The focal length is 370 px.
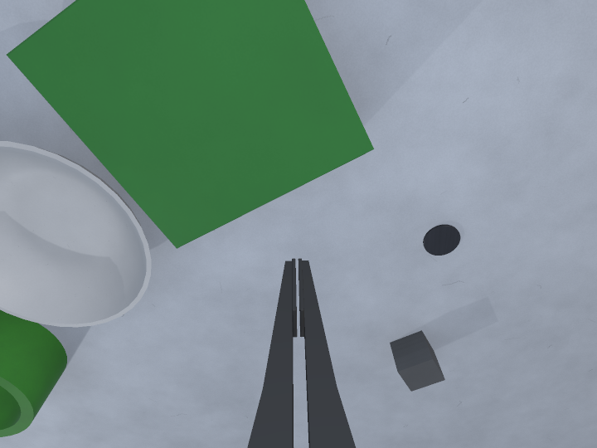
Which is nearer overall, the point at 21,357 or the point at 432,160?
the point at 432,160

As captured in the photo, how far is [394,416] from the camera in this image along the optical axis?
1.202ft

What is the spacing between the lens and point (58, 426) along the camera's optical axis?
0.37 meters

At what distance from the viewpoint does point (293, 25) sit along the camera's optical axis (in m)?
0.16

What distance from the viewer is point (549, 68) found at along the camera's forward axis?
20.1cm

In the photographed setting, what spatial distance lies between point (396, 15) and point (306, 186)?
10.5cm

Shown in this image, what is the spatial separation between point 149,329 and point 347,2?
0.27 meters

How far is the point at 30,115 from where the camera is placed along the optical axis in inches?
8.41

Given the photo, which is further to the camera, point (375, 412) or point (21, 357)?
point (375, 412)

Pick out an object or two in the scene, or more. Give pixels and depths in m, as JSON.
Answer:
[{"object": "box", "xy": [196, 102], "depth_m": 0.173}, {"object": "bowl", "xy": [65, 242], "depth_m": 0.254}, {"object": "coin", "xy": [441, 240], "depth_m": 0.256}, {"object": "cube", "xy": [416, 361], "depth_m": 0.286}]

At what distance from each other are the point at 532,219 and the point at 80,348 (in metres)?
0.36

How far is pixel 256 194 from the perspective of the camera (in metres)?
0.20

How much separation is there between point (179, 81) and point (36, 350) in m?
0.25

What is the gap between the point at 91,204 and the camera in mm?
239

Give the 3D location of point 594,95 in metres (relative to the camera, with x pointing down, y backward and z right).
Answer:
(-0.072, -0.209, 0.166)

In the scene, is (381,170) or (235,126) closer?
(235,126)

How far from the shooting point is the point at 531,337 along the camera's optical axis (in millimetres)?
309

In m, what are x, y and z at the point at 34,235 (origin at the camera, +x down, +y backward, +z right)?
(0.008, -0.251, -0.178)
